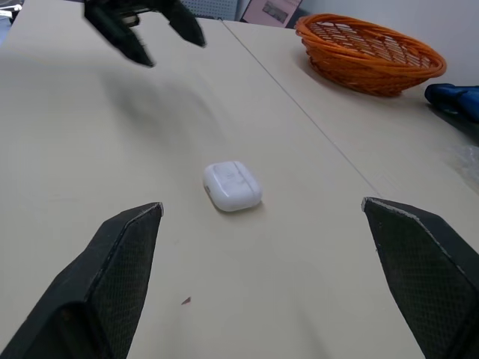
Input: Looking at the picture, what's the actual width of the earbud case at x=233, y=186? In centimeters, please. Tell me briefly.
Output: The earbud case at x=233, y=186: about 4.4 centimetres.
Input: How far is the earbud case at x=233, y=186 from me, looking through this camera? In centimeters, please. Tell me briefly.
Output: About 24.4 centimetres from the camera.
